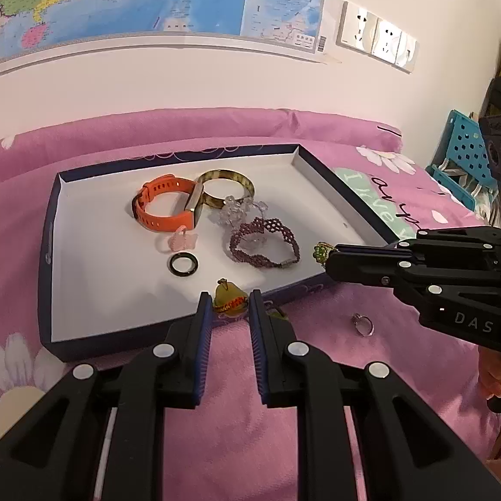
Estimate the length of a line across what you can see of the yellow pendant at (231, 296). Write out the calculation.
Real size ≈ 1.7 cm
Edge pixels: (228, 318), (233, 283)
Size in pixels = √((233 − 228)² + (318 − 283)²) = 35 px
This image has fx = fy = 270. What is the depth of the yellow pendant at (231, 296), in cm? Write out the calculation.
Distance from the camera = focal length × real size ÷ size in pixels = 270 × 1.7 ÷ 35 = 13.1 cm
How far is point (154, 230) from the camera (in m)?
0.223
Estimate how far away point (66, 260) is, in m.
0.185
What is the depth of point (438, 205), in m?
0.337
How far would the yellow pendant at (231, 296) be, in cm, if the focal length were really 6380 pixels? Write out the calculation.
Distance from the camera = focal length × real size ÷ size in pixels = 6380 × 1.7 ÷ 35 = 309.9 cm
